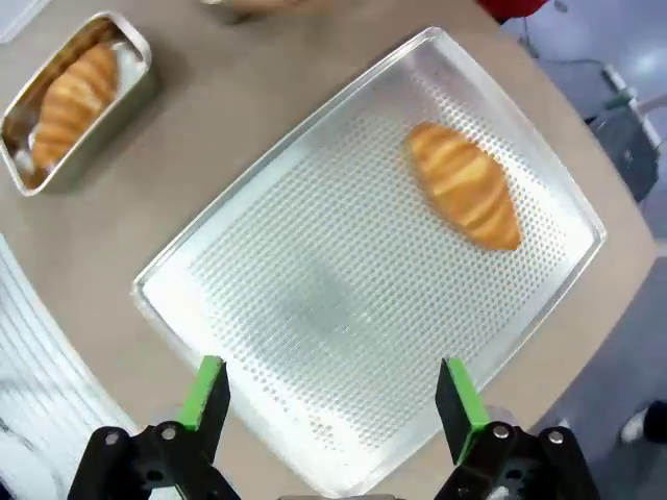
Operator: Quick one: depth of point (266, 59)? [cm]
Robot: 34.4 centimeters
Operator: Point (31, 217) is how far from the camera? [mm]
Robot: 328 millimeters
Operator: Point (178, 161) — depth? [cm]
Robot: 33.9 centimeters
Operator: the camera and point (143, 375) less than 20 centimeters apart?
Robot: no
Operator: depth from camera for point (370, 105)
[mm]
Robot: 347 millimeters
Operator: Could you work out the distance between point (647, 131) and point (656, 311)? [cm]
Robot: 86.1 centimeters
